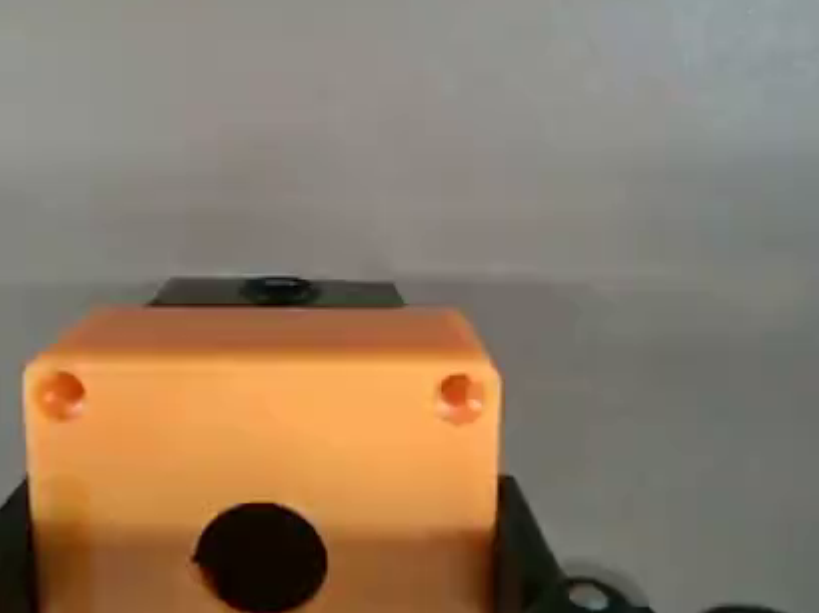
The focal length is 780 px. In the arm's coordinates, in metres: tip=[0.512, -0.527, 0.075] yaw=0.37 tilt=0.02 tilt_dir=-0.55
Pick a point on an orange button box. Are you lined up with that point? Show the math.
Orange button box: at (262, 432)
Where the gripper would land: (276, 493)
Gap right in the image: about 0.000 m
Gap up in the image: about 0.026 m
Image right, in the arm's axes = (cos(yaw), sin(yaw)) = (cos(0.37), sin(0.37)) = (0.932, 0.362)
Image up, in the arm's axes = (-sin(yaw), cos(yaw)) = (-0.362, 0.932)
Move = gap right * image right + gap up * image up = 0.000 * (0.932, 0.362) + 0.026 * (-0.362, 0.932) = (-0.009, 0.024) m
Goal = tip + move = (0.512, -0.527) + (-0.009, 0.024) = (0.503, -0.503) m
Length of the move = sqrt((-0.009)^2 + 0.024^2) = 0.026 m
Lined up (within 0.02 m)? 0.026 >= 0.02, so no
